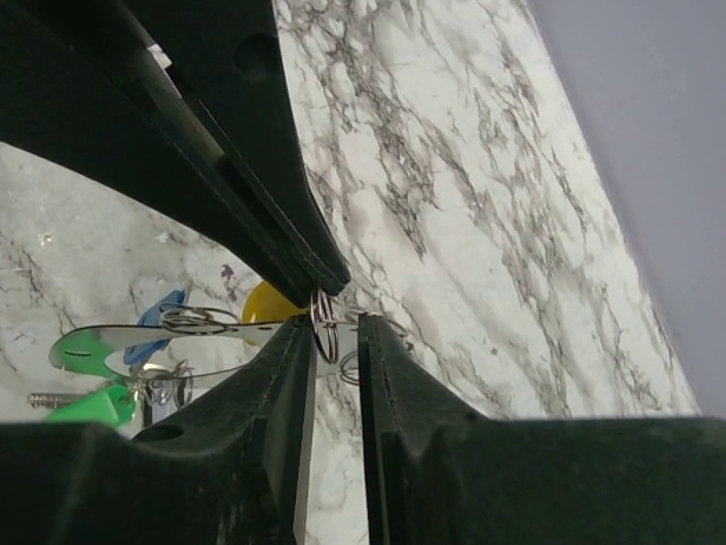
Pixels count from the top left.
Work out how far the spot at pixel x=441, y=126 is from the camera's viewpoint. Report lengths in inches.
20.2

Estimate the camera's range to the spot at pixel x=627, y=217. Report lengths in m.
0.654

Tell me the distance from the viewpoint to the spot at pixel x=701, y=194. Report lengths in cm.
58.5

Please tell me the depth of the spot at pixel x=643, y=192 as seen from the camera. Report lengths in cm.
63.3

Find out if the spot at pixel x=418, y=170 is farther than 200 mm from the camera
Yes

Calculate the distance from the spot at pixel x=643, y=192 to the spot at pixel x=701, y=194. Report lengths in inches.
2.5

